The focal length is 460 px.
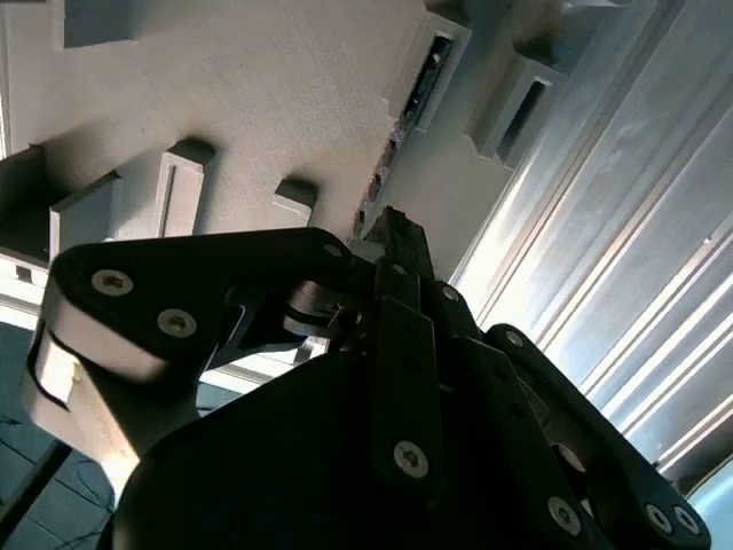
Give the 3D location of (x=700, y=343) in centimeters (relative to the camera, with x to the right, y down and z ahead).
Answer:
(17.6, 3.8, 23.5)

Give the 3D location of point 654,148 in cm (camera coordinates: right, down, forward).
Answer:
(12.0, -5.1, 18.5)

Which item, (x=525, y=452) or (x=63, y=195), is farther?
(x=63, y=195)

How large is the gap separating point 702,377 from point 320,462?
0.26 m

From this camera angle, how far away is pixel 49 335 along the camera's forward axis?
76mm

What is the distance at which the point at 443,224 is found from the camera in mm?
205

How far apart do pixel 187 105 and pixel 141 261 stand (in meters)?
0.12

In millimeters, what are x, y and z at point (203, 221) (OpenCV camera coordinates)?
(-76, -23, 212)

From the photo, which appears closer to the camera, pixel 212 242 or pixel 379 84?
pixel 212 242

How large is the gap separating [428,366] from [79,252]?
0.07 metres

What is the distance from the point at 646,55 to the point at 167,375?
193mm

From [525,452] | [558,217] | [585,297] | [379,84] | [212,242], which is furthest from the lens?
[585,297]

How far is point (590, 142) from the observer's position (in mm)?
186

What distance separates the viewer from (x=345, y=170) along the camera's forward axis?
0.20m

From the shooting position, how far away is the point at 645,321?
0.23 metres

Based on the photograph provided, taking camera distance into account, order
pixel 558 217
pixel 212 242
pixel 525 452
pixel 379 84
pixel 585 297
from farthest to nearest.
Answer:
1. pixel 585 297
2. pixel 558 217
3. pixel 379 84
4. pixel 212 242
5. pixel 525 452

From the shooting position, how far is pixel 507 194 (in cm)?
20.0

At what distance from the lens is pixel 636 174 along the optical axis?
0.628 feet

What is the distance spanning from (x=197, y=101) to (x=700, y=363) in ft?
0.93

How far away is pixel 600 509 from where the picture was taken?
0.291ft

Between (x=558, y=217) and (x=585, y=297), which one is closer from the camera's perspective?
(x=558, y=217)

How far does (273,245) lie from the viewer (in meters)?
0.11

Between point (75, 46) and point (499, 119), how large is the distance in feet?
0.47
